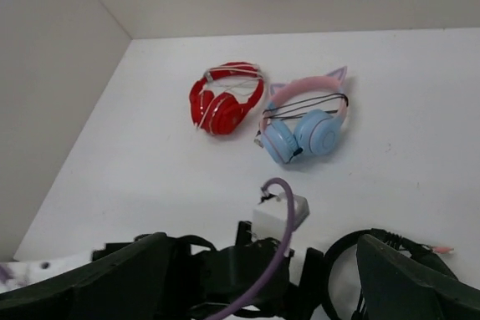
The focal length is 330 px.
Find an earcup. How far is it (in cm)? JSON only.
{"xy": [318, 129], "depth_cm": 57.3}
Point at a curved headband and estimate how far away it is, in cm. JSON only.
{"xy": [298, 87], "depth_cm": 69.5}
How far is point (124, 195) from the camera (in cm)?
75.1
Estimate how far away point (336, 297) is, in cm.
52.3
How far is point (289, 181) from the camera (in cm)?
63.3
